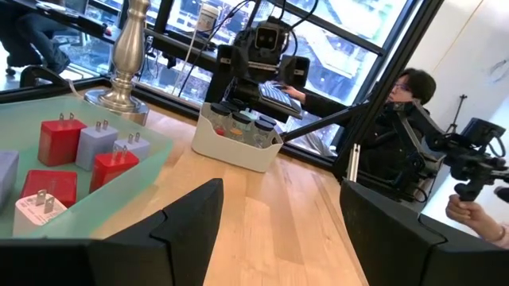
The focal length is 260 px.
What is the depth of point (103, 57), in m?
3.024
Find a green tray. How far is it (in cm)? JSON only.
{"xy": [75, 225], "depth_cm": 24.1}
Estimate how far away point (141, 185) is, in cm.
36.3
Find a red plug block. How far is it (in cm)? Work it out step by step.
Pixel: (59, 139)
Edges: (59, 165), (64, 120)
Apparent span = √((64 - 59)² + (165 - 120)²) = 45 px
Physical span ≈ 6.3 cm
Depth = focal length × physical span / apparent span = 260 × 6.3 / 45 = 36.4 cm
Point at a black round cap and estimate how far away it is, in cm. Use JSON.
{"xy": [218, 108], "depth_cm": 55.7}
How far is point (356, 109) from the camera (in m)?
0.740
